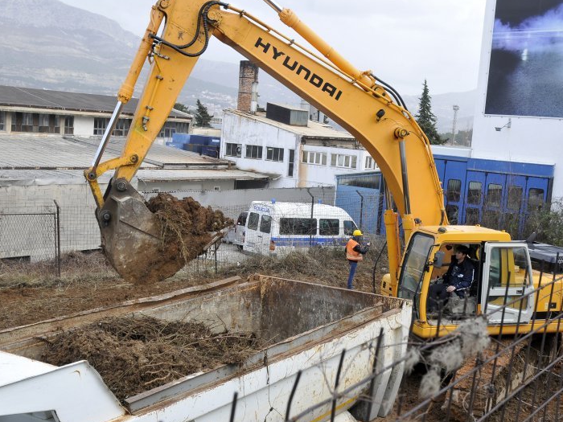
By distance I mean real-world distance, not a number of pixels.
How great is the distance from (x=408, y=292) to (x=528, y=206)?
40.1 feet

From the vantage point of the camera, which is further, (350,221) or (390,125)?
(350,221)

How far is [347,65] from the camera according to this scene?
828cm

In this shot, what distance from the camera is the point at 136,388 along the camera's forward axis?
5449mm

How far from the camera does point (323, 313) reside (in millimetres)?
8090

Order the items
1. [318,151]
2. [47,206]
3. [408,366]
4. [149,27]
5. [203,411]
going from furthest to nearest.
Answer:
[318,151] → [47,206] → [149,27] → [203,411] → [408,366]

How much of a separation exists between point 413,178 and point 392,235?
2.97 ft

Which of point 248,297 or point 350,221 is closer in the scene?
point 248,297

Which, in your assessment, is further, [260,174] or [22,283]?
[260,174]

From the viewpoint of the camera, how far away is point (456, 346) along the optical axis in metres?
2.58

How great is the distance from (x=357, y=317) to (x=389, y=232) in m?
2.23

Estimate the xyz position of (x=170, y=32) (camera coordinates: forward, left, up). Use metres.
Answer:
(7.30, 1.24, 1.99)

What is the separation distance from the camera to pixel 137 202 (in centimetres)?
685

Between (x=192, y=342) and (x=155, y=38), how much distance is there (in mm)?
3285

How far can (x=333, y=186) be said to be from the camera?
27.1 m

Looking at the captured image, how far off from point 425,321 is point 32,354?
14.2 ft

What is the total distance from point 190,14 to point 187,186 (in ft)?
59.2

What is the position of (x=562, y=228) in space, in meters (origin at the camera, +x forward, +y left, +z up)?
(17.60, -7.60, -0.48)

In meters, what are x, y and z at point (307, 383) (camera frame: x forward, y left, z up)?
(5.97, -0.24, -1.57)

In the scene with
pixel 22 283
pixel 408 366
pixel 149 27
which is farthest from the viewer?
pixel 22 283

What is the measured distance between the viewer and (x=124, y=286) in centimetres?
1209

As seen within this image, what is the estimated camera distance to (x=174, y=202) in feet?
23.5

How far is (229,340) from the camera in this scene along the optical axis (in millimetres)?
7090
